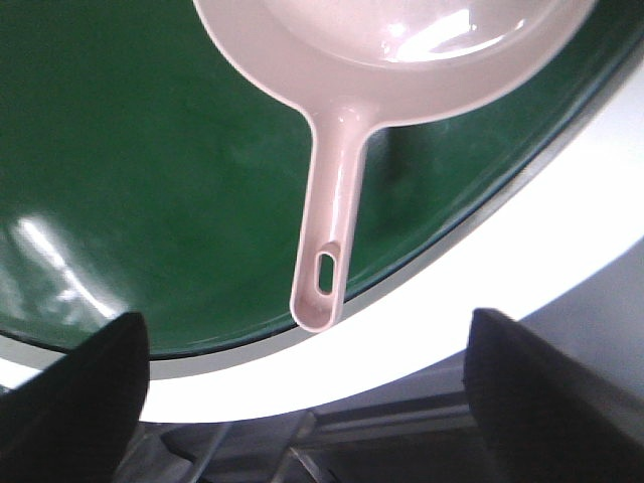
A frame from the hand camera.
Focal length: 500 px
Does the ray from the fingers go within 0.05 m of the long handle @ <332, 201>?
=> Yes.
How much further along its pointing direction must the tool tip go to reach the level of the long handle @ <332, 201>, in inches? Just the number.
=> 6.3
